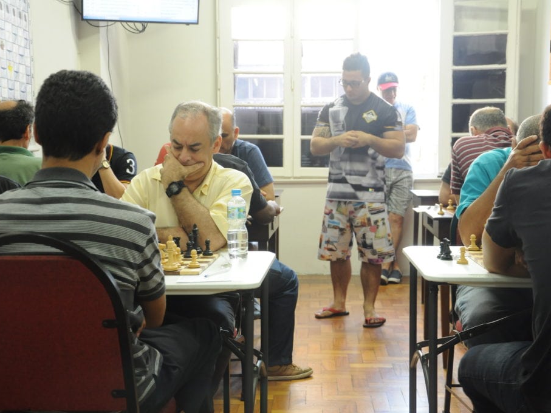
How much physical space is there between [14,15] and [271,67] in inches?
102

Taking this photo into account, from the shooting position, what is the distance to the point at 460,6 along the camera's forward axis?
19.1 ft

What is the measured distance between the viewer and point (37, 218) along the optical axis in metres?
1.41

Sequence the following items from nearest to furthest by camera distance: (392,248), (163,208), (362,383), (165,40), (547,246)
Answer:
(547,246)
(163,208)
(362,383)
(392,248)
(165,40)

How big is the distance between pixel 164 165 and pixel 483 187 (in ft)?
4.46

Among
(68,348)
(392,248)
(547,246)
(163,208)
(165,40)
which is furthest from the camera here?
(165,40)

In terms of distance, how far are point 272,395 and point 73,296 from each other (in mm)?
1997

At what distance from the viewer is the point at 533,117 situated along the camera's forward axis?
2.49 meters

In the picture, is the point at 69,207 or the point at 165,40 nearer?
the point at 69,207

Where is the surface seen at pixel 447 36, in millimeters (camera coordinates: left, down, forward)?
(-1556, -1542, 5807)

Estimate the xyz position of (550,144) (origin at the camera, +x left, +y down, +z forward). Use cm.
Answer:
(-82, -18, 192)

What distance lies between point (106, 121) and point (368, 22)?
16.7ft

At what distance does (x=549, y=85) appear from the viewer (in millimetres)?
5463

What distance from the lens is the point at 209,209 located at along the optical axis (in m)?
2.71

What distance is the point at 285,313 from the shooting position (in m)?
3.16

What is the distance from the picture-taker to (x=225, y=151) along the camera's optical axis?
4108mm

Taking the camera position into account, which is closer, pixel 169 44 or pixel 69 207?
pixel 69 207

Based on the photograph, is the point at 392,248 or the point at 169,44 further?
the point at 169,44

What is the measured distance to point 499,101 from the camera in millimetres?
5837

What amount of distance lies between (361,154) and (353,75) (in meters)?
0.52

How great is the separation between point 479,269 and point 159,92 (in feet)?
14.7

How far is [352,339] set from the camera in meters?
4.01

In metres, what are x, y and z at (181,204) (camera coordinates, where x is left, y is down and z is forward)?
(0.38, -0.01, 2.61)
